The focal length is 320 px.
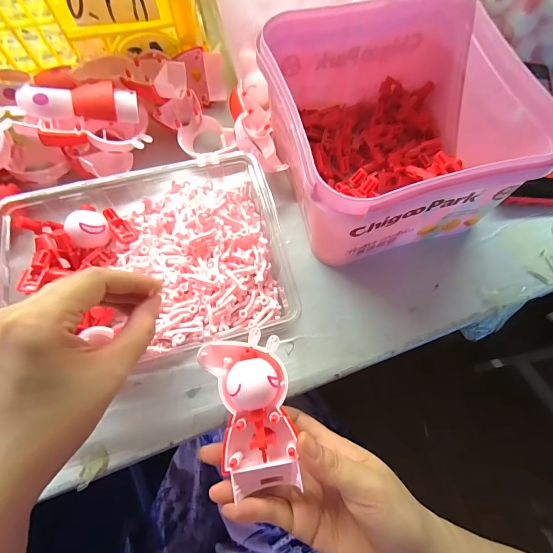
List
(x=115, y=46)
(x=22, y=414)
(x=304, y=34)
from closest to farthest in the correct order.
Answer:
1. (x=22, y=414)
2. (x=304, y=34)
3. (x=115, y=46)

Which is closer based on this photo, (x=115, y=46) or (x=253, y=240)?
(x=253, y=240)

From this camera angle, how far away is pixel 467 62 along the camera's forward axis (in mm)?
292

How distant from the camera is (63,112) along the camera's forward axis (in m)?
0.303

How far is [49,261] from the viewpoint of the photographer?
279 millimetres

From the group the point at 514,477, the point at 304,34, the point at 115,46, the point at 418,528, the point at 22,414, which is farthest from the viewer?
the point at 514,477

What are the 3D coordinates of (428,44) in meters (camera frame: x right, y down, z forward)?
(0.151, -0.228, 0.320)

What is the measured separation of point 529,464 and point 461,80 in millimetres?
1101

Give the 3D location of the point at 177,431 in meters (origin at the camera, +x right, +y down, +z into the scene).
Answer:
(-0.077, 0.122, 0.251)

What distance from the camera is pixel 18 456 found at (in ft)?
0.528

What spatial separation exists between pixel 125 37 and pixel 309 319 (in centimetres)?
34.2

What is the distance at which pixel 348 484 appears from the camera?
189 millimetres

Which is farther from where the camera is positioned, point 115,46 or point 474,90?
point 115,46

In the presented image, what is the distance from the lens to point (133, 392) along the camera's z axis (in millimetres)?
265

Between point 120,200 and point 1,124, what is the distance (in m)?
0.106

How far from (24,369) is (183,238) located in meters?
0.144

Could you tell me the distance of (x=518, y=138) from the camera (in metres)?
0.259

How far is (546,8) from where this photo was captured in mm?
340

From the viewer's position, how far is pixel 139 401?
262 millimetres

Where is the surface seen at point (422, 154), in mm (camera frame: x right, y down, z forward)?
(152, -124, 330)

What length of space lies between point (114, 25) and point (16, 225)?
0.220m

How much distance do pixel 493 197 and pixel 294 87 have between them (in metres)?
0.211

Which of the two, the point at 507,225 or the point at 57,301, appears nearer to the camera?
the point at 57,301
